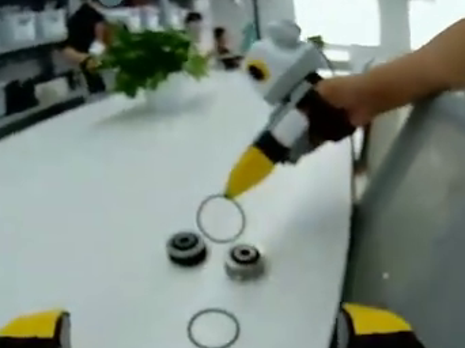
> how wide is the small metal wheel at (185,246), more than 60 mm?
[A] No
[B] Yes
A
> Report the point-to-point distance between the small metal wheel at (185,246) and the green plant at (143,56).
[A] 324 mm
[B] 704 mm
B
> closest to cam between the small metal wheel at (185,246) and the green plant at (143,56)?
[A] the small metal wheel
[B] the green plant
A
